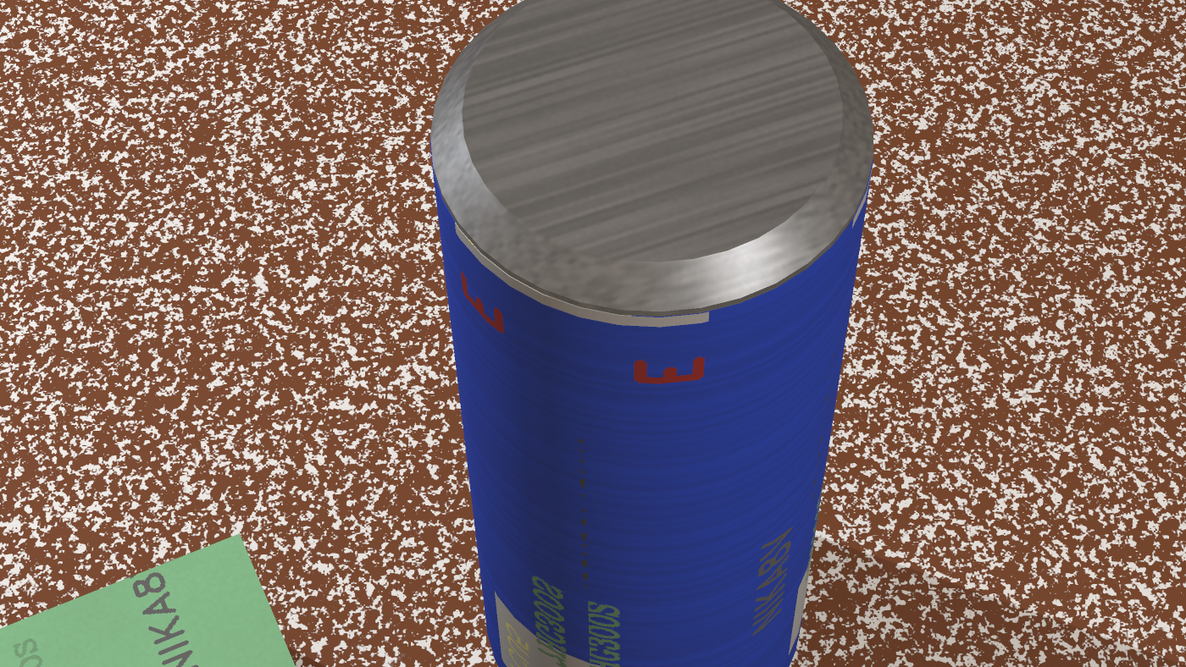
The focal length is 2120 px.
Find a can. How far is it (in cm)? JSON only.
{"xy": [649, 319], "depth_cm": 24.0}
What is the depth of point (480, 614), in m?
0.362
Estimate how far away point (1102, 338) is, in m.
0.393
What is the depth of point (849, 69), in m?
0.257
